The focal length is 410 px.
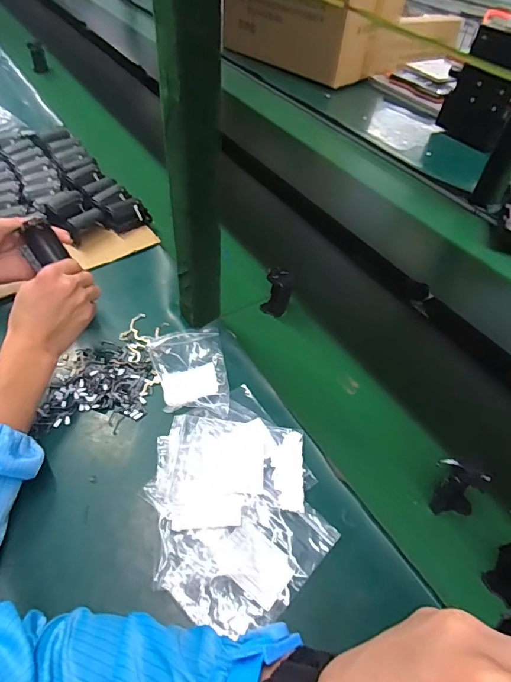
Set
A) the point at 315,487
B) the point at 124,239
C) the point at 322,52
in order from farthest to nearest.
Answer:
the point at 322,52
the point at 124,239
the point at 315,487

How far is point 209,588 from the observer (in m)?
0.38

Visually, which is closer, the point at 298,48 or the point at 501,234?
the point at 501,234

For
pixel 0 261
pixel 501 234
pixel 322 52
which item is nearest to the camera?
pixel 0 261

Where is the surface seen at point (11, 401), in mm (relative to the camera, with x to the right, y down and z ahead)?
(-254, 63, 430)

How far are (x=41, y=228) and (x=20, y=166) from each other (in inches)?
13.33

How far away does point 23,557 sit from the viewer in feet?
1.29

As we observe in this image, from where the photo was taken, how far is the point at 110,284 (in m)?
0.64

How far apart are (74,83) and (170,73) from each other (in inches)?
45.55

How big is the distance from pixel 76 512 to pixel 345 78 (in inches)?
56.10

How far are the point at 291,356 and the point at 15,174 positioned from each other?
2.033 feet

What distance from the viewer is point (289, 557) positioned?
1.334 feet

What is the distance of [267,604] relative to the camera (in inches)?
14.94

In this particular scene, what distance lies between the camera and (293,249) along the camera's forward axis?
0.86 metres

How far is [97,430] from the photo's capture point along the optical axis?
48.0 cm

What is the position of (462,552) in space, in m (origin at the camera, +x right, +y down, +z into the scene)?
(0.217, 0.221, 0.434)

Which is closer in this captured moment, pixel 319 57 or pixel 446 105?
pixel 446 105

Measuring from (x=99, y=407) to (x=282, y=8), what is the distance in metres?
1.41

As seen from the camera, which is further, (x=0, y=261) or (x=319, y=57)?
(x=319, y=57)

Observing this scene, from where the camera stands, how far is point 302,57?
1.34m

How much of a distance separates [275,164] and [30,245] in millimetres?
965

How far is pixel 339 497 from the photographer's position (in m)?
0.45

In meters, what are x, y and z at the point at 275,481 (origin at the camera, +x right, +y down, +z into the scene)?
(0.021, 0.151, 0.447)
